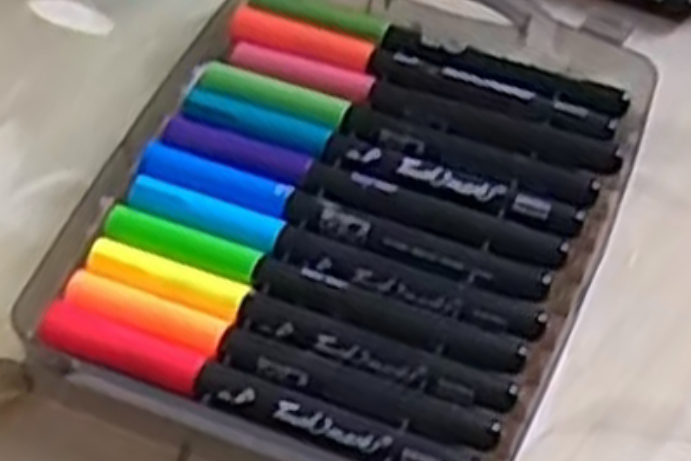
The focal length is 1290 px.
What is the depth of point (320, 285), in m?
0.38
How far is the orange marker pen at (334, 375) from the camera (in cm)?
37.1
